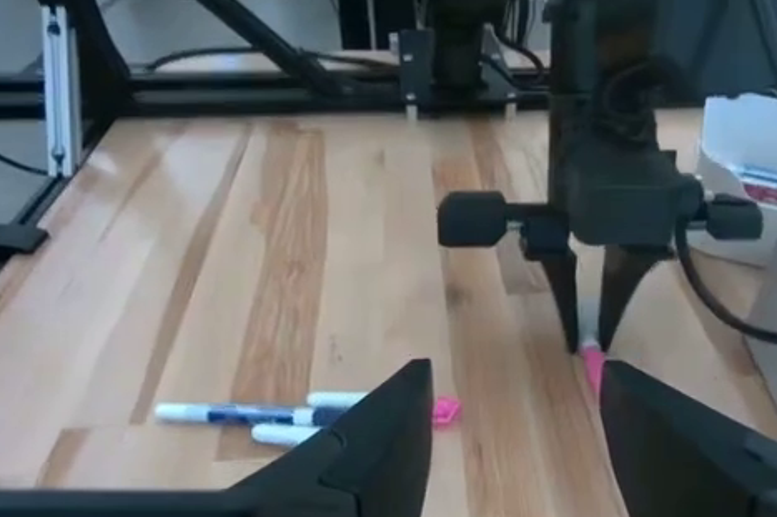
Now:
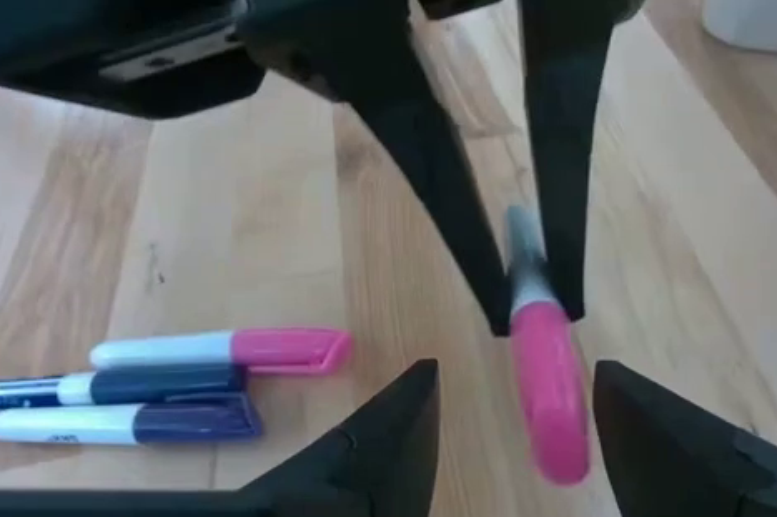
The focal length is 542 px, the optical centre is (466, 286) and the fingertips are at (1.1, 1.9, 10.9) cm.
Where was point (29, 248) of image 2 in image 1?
[255, 327]
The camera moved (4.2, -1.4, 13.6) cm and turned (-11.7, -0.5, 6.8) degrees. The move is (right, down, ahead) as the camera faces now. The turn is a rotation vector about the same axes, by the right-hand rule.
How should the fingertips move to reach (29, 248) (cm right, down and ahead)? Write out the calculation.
Same point in image 1: (255, 327)
Lens distortion: small
Corrected for the turn = (255, 327) rotated by (11.7, 0.5, -6.8) degrees = (260, 241)
Shift in x = 260 - 29 = 231 px
Pixels from centre = 260 - 466 = -206 px
Depth = (focal length · move right - pixels from centre · move ahead) / shift = (542 · 4.2 - (-206) · 13.6) / 231 = (2276.4 - (-2801.6)) / 231 = 5078 / 231 = 22.0 cm
Right of the camera ≈ -18.0 cm
Down from the camera ≈ -1.6 cm
Offset = (right, down, depth) - fingertips = (-18.0, -1.6, 22.0) - (1.1, 1.9, 10.9) = (-19.1, -3.5, 11.1) cm
Between the fingers? no
